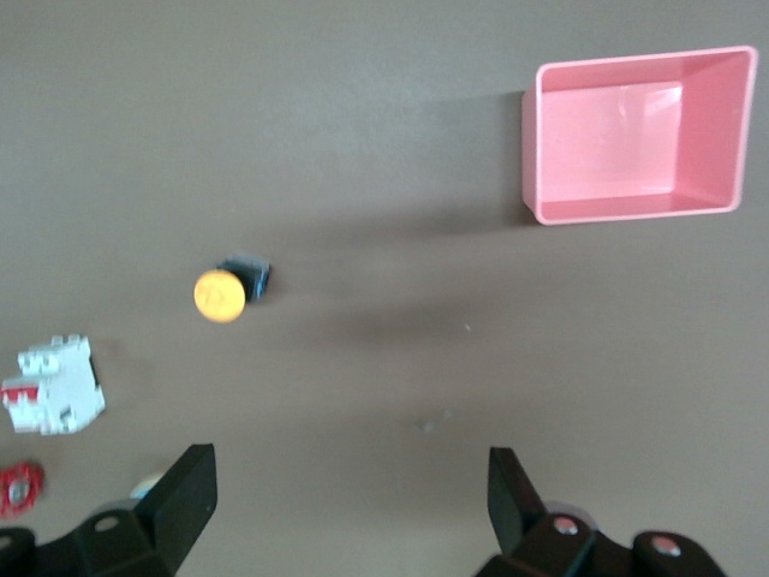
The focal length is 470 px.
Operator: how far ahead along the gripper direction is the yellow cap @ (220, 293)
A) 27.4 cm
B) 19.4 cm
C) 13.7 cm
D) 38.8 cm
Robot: B)
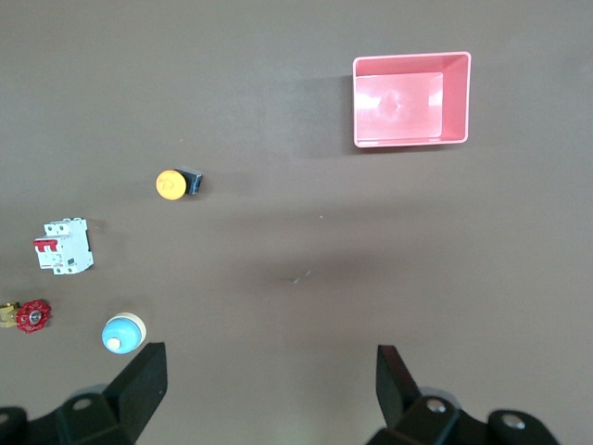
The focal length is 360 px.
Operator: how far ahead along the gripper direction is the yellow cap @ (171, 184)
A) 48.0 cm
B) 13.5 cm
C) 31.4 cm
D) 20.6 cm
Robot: C)
